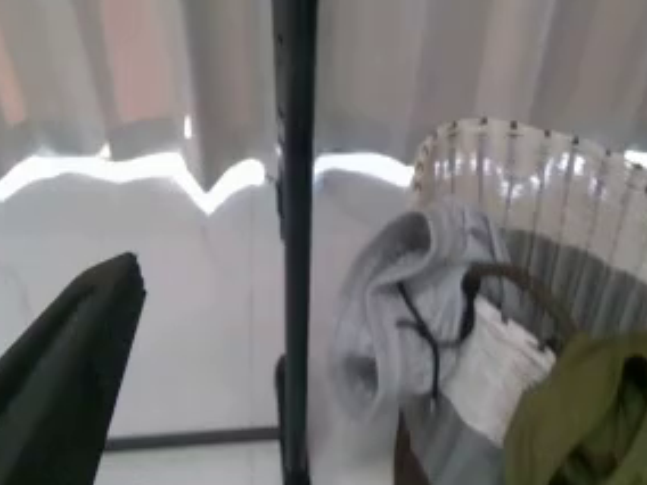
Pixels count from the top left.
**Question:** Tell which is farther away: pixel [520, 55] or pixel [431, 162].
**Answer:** pixel [520, 55]

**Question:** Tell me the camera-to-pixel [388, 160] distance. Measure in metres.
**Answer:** 1.49

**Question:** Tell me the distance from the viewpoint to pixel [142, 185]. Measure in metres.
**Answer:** 1.44

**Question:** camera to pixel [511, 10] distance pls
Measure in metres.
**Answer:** 1.29

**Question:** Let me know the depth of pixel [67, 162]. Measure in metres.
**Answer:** 1.47

